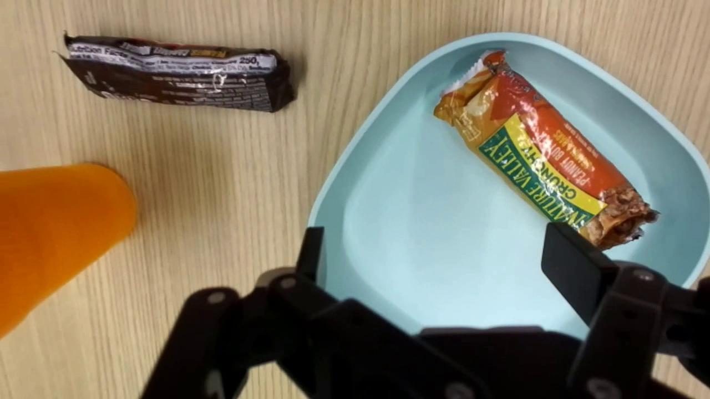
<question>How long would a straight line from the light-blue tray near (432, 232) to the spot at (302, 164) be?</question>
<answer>~0.089 meters</answer>
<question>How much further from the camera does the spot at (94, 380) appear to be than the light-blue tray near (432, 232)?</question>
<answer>~0.059 meters</answer>
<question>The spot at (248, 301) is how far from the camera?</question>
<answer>~0.115 meters</answer>
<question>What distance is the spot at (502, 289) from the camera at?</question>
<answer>~0.253 meters</answer>
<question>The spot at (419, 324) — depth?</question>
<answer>~0.265 meters</answer>
